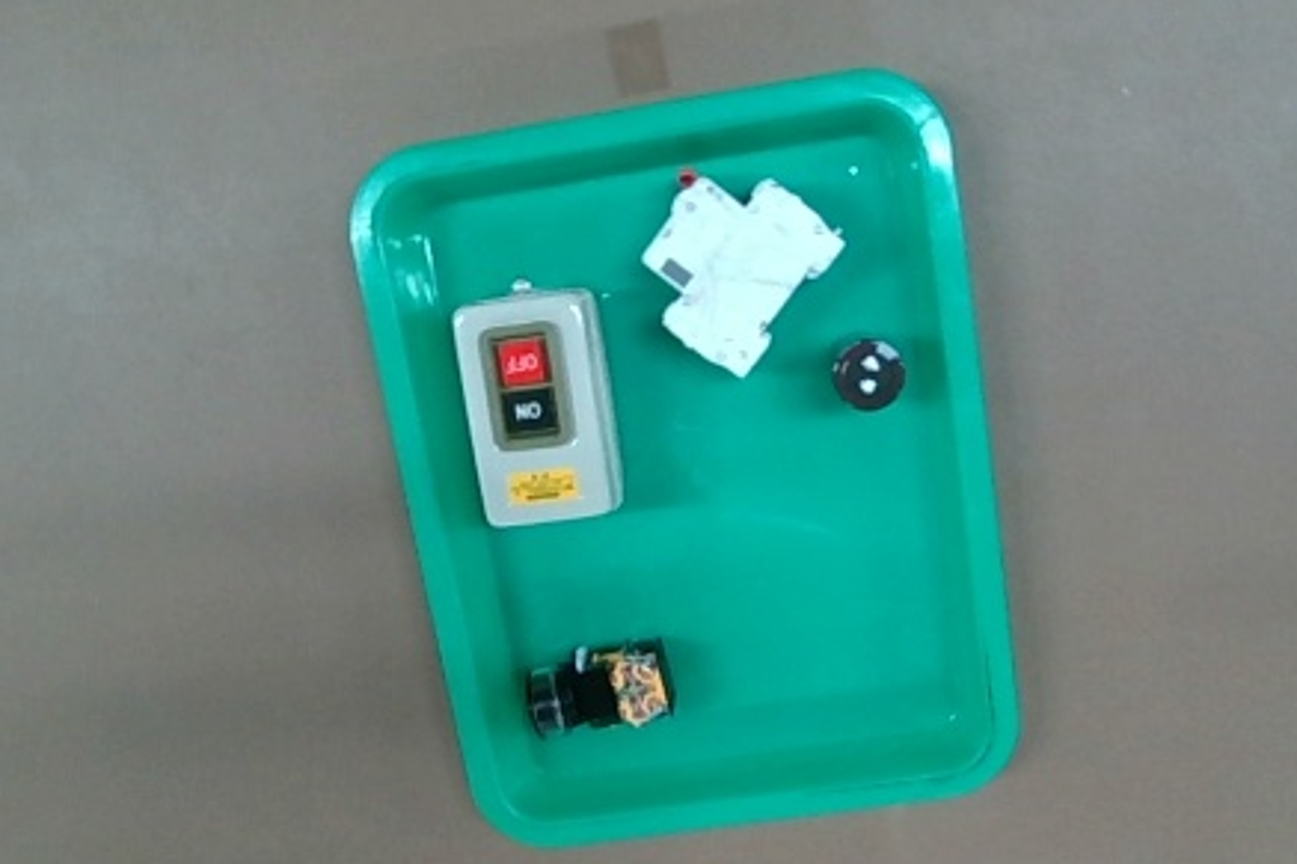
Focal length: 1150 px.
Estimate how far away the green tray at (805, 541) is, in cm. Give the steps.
Real size ≈ 33.2 cm
Opposite edges: (638, 107), (745, 820)
Apparent size = √((745 − 638)² + (820 − 107)²) = 721 px
Depth = focal length × real size ÷ apparent size = 1150 × 33.2 ÷ 721 = 53.0 cm
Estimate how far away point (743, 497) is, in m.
0.55
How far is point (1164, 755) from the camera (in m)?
0.57
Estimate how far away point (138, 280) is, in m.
0.54
